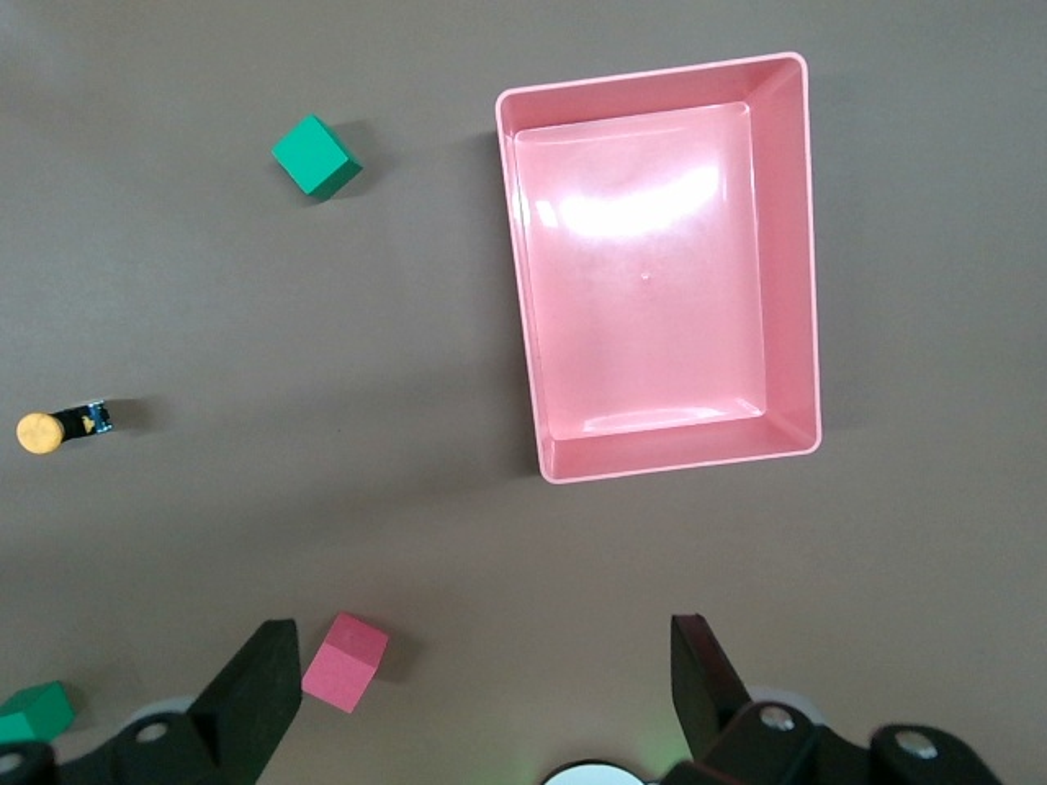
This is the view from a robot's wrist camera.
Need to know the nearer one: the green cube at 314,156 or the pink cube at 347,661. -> Should be the green cube.
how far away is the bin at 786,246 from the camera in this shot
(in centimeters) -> Somewhere near 55.4 centimeters.
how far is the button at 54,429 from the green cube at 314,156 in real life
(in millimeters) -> Around 334 millimeters.
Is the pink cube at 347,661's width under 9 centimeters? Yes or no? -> yes
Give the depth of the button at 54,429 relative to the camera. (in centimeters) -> Somewhere near 55.6 centimeters.
